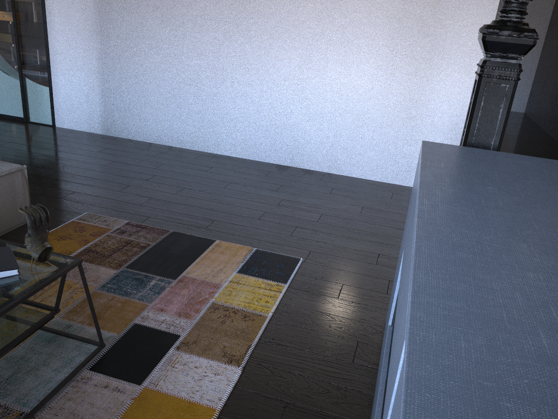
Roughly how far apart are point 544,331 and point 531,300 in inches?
3.7

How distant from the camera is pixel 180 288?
2306 mm

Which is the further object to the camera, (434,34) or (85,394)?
(434,34)

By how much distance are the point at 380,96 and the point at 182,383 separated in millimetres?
2977

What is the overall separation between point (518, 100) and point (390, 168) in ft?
20.2

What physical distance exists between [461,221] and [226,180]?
9.41 feet

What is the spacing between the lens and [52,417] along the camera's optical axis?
1533 mm

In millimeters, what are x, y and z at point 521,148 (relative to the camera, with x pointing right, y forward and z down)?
(3011, 6007, -794)

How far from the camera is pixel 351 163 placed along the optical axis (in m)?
4.23

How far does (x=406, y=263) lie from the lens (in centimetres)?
119

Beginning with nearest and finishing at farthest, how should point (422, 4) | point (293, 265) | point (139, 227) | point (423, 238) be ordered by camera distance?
point (423, 238) < point (293, 265) < point (139, 227) < point (422, 4)

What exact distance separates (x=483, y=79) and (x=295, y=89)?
7.72ft

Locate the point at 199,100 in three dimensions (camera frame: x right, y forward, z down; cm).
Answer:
(-73, 443, -103)

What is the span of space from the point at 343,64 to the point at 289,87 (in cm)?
50

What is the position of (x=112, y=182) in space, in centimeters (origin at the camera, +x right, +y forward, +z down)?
(-124, 360, -22)

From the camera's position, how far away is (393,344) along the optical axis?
1.03 meters

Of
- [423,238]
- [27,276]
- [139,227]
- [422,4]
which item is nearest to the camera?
[423,238]

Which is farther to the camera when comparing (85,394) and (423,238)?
(85,394)

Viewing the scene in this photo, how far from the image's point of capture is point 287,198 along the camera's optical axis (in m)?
3.61

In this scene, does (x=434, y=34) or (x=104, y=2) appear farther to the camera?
(x=104, y=2)

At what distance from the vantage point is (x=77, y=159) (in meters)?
4.04

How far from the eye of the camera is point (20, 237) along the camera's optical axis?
266 cm

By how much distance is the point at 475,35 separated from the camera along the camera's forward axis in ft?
11.9
